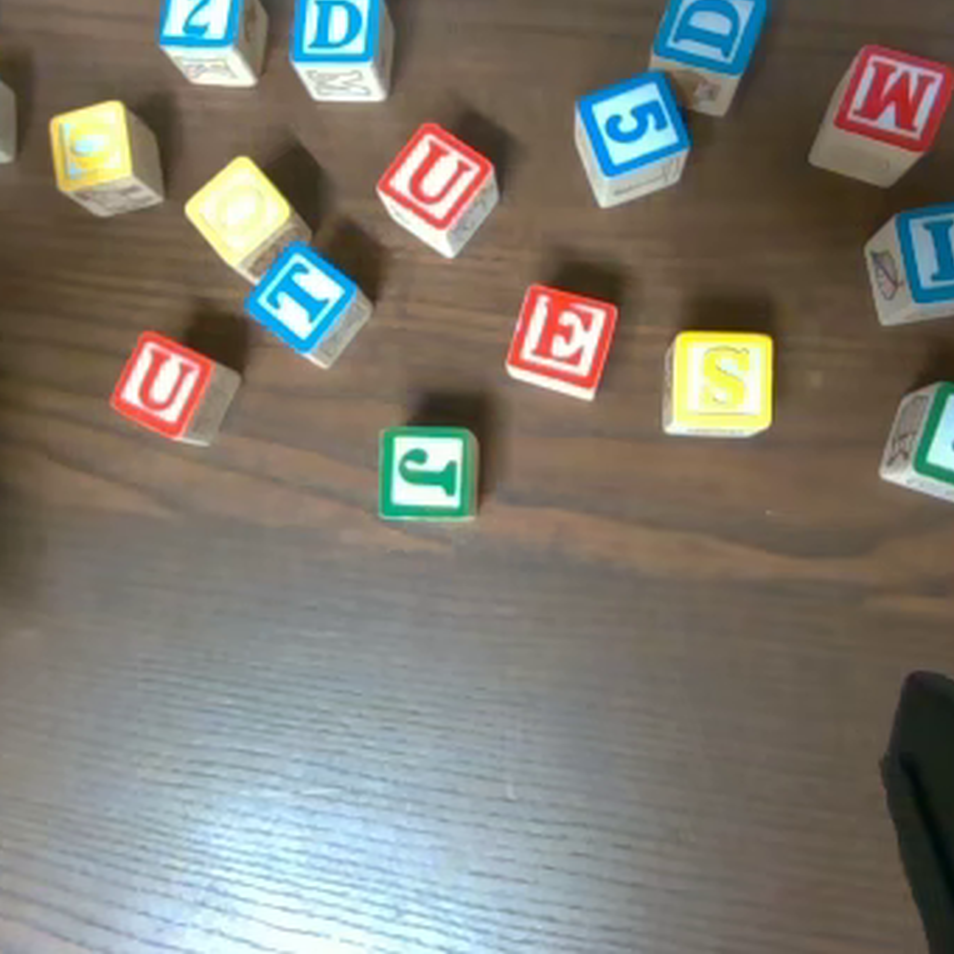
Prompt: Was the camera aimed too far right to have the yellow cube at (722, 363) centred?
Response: No.

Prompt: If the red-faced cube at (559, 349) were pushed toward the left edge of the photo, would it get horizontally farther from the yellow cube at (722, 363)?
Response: Yes.

